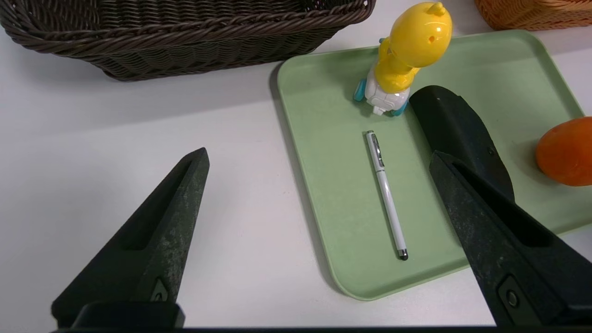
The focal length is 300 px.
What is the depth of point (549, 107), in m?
0.39
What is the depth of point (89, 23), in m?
0.30
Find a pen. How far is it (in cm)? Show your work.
Pixel: (386, 194)
Edge pixels: (369, 130), (404, 260)
Apparent span = √((404 - 369)² + (260 - 130)²) = 135 px
Physical span ≈ 13.9 cm
Depth = focal length · physical span / apparent span = 300 · 13.9 / 135 = 30.9 cm
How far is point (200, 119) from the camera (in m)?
0.31
